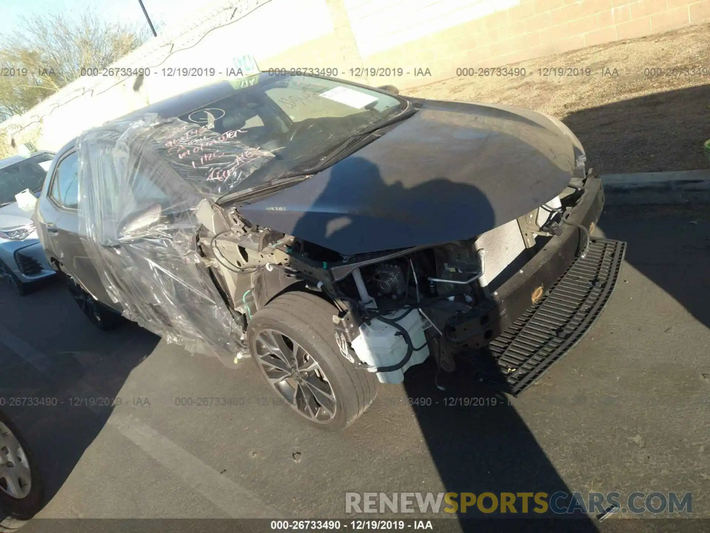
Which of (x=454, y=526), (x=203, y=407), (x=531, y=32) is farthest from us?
(x=531, y=32)

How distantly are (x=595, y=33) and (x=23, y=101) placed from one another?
99.8ft

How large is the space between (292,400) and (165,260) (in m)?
1.19

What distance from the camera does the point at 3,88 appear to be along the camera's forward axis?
27.2 metres

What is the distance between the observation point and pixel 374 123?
343cm

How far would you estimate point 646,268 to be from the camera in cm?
359

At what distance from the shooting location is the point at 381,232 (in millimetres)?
2266

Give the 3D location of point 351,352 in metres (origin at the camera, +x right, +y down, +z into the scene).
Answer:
(-0.02, 0.44, 2.58)

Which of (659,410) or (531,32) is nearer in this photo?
(659,410)

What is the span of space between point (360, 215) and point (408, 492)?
1390 mm

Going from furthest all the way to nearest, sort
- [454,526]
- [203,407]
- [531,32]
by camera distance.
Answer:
[531,32] > [203,407] > [454,526]

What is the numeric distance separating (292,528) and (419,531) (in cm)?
64

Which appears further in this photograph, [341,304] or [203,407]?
[203,407]

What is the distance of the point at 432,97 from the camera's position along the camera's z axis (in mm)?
9836

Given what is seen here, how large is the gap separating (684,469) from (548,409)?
649mm

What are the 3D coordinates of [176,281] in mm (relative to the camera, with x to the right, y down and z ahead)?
(-1141, 96, 3193)

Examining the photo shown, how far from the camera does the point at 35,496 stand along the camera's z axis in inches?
116

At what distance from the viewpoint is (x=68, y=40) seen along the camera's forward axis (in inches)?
1048

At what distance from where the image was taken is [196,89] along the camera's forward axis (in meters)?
4.10

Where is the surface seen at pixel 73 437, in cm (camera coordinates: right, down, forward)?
(-203, 123, 361)

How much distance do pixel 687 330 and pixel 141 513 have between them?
3311 mm

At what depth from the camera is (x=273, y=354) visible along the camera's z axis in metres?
2.99

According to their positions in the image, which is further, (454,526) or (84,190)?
(84,190)
